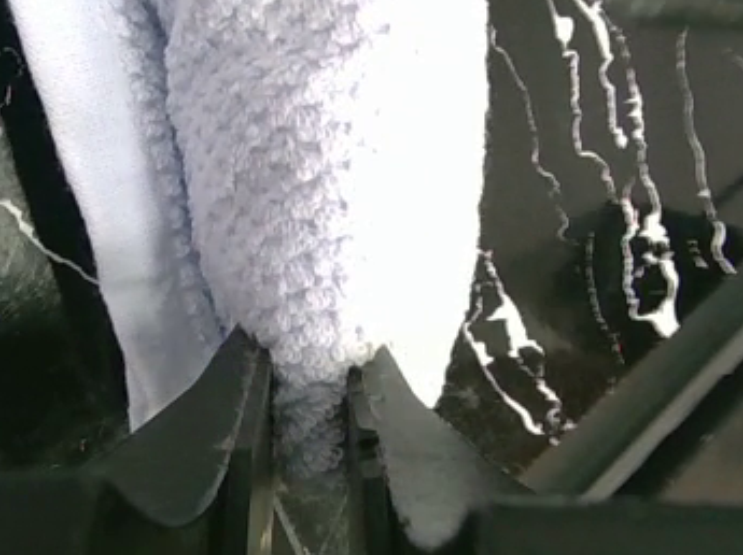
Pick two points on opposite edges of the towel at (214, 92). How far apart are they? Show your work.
True size ≈ 7.4 cm
Edge pixels: (41, 100), (485, 80)
Size in the image = √((485 - 41)² + (100 - 80)²) = 444 px
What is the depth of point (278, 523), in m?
0.180
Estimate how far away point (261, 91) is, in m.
0.116
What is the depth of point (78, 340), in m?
0.153
